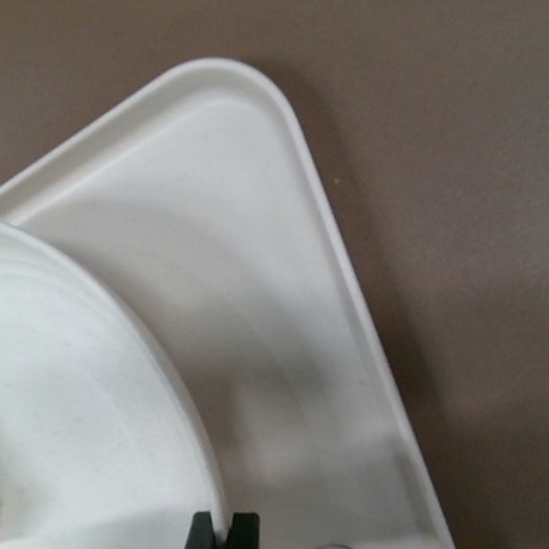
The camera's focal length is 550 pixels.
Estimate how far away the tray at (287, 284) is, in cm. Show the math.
True span: about 17.4 cm
Opposite edges: (98, 119), (453, 542)
Span in pixels = sqrt((453 - 98)^2 + (542 - 119)^2) = 552 px
Distance from the camera = focal length * true span / span in pixels = 550 * 17.4 / 552 = 17.3 cm
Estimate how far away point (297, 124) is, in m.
0.16
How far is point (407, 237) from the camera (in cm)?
15.6
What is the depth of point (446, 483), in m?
0.16
